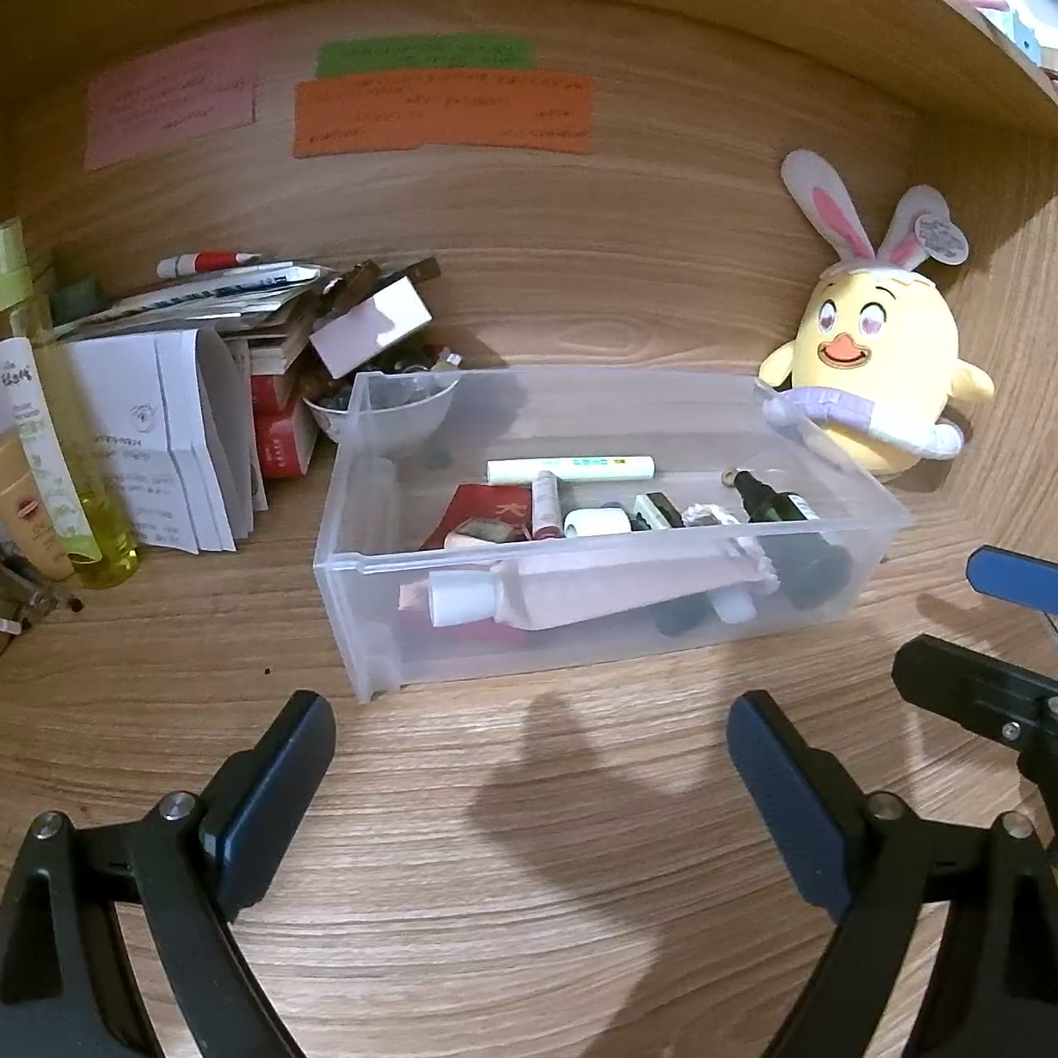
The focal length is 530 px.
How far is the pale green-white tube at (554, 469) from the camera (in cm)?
34.1
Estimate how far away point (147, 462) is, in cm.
22.6
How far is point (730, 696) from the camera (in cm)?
21.7
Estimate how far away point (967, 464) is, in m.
0.337
